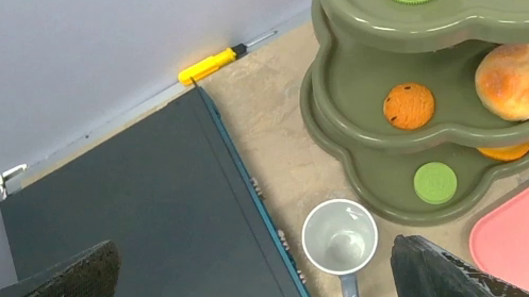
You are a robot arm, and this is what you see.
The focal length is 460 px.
### Would the left-right distance between the bun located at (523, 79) and the orange cookie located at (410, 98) start shrinking if the bun rolled toward the left of the picture?
Yes.

### Would 'it's to the right of the bun' be a correct hint for locating the orange cookie in this photo?
No.

